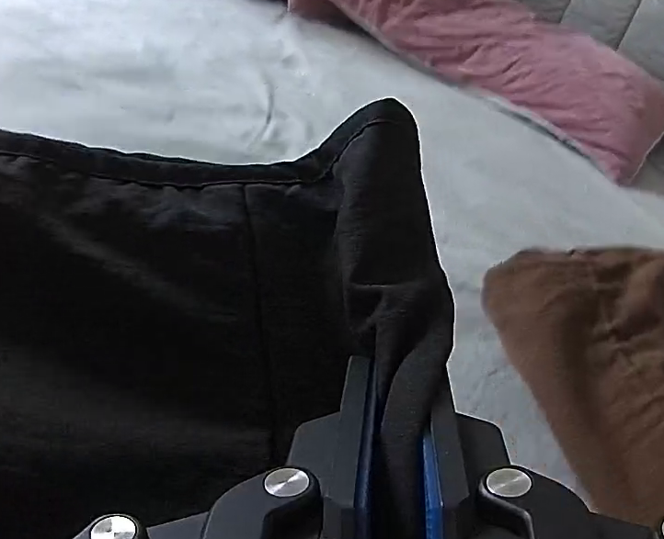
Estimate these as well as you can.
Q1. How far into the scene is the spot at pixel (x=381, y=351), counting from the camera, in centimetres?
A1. Approximately 11.7 centimetres

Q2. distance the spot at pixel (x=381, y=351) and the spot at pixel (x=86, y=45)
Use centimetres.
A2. Approximately 59.6 centimetres

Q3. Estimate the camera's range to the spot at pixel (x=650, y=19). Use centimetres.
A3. Approximately 95.1 centimetres

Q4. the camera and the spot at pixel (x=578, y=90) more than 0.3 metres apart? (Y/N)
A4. Y

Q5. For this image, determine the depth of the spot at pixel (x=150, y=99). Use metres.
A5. Approximately 0.495 metres

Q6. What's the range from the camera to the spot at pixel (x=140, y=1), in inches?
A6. Approximately 30.7 inches

